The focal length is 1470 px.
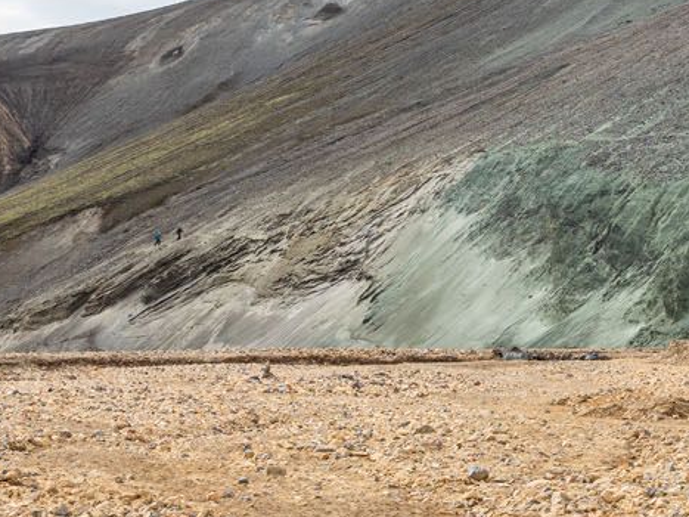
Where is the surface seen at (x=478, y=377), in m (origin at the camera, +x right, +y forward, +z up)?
(2.31, 25.49, -2.05)

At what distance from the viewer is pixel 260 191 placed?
61.1 m

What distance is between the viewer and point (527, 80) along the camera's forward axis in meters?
58.2

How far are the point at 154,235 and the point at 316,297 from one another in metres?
16.5

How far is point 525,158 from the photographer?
1799 inches

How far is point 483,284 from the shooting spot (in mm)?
40966

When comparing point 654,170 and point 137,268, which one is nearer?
point 654,170

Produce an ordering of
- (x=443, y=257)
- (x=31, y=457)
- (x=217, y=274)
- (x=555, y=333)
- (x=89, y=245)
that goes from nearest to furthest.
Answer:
(x=31, y=457) → (x=555, y=333) → (x=443, y=257) → (x=217, y=274) → (x=89, y=245)

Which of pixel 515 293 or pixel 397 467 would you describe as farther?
pixel 515 293

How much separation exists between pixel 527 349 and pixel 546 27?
38525mm

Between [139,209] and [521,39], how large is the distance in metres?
19.4

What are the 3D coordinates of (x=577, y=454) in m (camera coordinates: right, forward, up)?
(2.37, 14.94, -2.00)

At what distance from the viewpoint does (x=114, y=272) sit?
192 feet

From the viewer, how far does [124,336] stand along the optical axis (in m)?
52.1

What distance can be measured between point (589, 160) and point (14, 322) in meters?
24.8

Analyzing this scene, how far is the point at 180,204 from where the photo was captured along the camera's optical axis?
6615 cm

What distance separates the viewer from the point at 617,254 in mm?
39269

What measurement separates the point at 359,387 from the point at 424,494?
31.2ft

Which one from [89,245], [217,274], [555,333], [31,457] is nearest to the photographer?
[31,457]

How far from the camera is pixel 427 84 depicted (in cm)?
7117

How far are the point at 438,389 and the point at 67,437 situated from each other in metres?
8.75

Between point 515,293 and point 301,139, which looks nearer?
point 515,293

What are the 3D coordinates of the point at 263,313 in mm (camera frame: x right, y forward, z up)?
(-2470, 47350, -1728)
